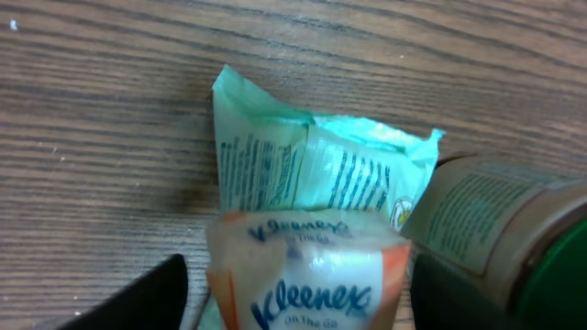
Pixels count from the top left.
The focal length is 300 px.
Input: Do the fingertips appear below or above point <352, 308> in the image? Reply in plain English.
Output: The fingertips appear above point <352, 308> in the image.
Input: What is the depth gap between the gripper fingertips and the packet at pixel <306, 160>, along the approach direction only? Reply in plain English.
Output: It's 10 mm.
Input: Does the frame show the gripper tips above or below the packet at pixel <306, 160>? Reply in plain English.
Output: The gripper tips appear below the packet at pixel <306, 160> in the frame.
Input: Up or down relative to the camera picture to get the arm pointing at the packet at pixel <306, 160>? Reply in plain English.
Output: Nudge it up.
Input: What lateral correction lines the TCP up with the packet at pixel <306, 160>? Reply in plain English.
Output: That's 5 mm right.
